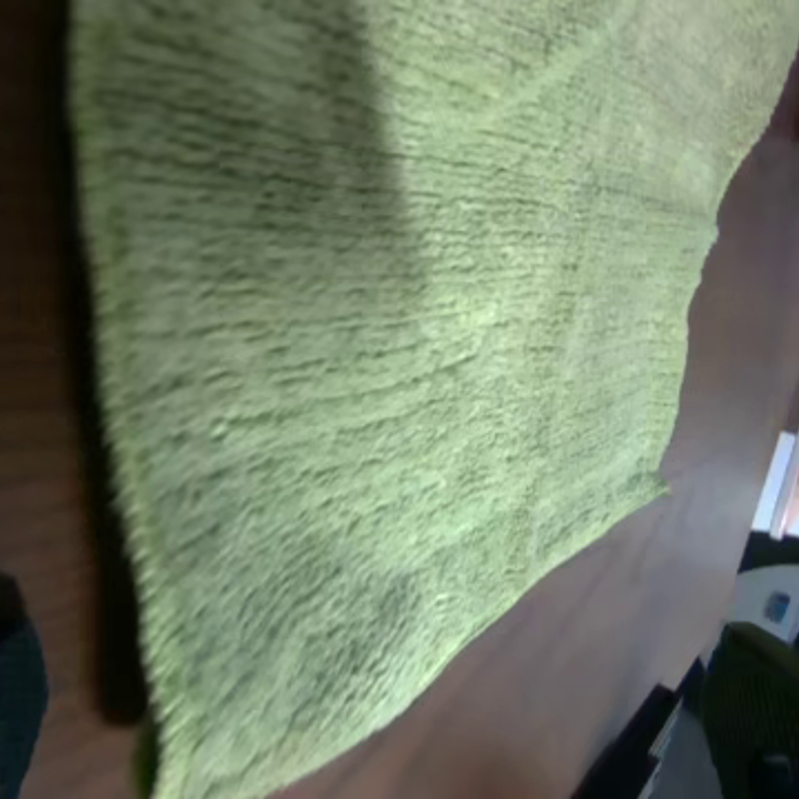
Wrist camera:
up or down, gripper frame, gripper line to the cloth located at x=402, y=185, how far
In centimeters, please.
4.9 cm up

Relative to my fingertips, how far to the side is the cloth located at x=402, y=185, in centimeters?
0.8 cm right

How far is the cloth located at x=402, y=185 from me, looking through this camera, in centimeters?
13.6 cm

